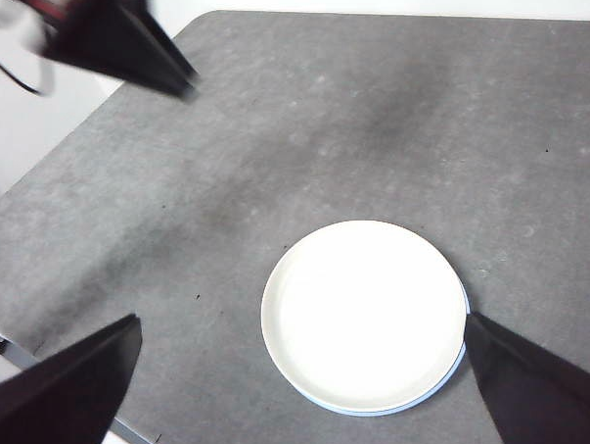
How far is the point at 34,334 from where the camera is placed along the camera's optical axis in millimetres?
569

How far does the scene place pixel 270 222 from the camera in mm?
580

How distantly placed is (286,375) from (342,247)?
0.514 ft

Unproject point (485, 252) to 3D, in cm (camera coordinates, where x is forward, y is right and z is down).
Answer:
(47.3, 20.5, 3.3)

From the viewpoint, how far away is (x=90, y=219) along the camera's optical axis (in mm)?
678

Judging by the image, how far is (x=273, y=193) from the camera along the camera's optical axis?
24.03 inches

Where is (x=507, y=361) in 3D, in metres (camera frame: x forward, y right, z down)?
(0.098, 0.047, 0.031)

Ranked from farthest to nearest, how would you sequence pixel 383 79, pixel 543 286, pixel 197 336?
pixel 383 79, pixel 197 336, pixel 543 286

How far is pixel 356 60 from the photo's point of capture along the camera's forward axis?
75.2 cm

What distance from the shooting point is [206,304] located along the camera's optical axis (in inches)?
20.74

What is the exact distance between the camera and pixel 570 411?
0.261 ft

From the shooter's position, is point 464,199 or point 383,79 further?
point 383,79

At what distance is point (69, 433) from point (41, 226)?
2.291ft

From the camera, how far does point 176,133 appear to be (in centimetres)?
75.9

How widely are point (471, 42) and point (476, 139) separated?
222 millimetres

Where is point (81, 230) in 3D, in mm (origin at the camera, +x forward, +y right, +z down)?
(668, -318, 13)

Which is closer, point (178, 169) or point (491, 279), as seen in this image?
point (491, 279)

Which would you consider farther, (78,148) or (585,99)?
(78,148)

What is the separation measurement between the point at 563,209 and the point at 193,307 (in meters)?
0.432

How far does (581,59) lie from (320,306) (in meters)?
0.508

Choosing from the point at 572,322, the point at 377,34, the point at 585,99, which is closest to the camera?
the point at 572,322

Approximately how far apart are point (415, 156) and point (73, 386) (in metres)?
0.546

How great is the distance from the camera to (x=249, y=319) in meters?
0.500
